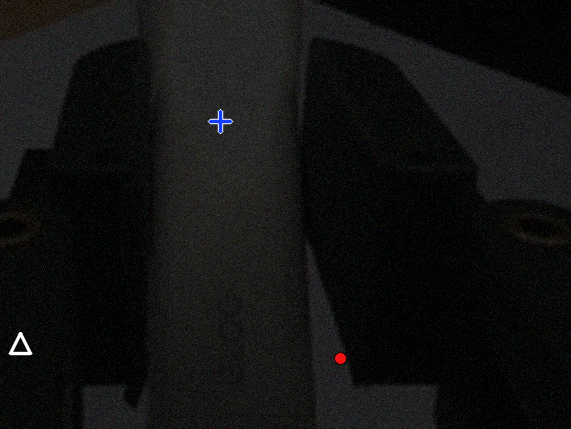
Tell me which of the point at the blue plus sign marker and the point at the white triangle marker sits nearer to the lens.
The point at the white triangle marker

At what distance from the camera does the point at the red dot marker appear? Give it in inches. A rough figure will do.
Approx. 11 inches

